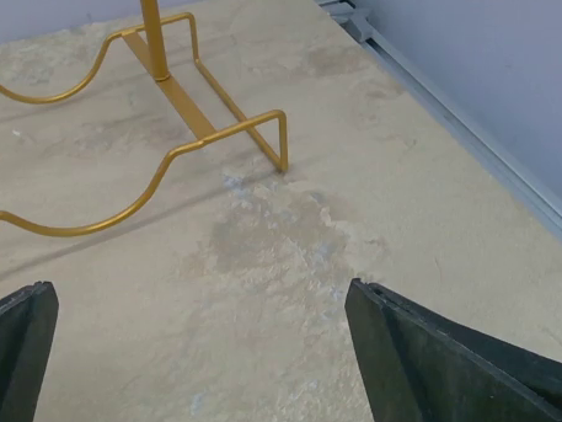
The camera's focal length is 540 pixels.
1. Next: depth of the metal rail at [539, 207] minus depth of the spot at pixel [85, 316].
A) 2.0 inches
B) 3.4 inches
B
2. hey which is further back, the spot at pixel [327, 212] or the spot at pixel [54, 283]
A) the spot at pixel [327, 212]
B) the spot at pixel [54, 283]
A
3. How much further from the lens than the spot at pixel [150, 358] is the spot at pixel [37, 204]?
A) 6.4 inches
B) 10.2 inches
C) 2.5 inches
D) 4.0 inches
C
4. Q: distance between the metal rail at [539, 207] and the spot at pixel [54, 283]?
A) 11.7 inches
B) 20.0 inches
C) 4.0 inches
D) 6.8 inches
A
